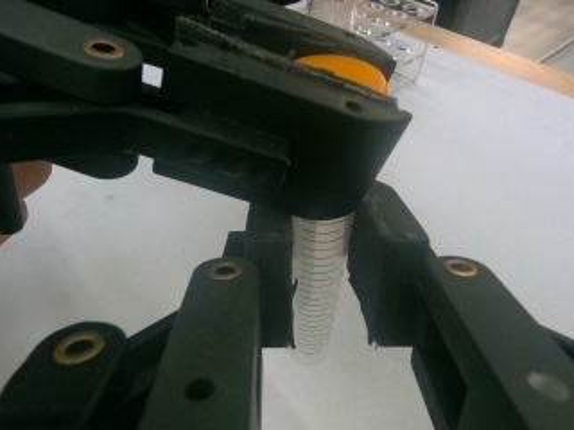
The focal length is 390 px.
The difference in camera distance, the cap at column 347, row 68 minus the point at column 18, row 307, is -13 cm.
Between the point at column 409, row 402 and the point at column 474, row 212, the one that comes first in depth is the point at column 409, row 402.
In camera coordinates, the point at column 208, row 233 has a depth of 25 cm.
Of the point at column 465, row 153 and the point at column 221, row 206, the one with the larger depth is the point at column 465, row 153.
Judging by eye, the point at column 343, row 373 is 19 cm from the camera.
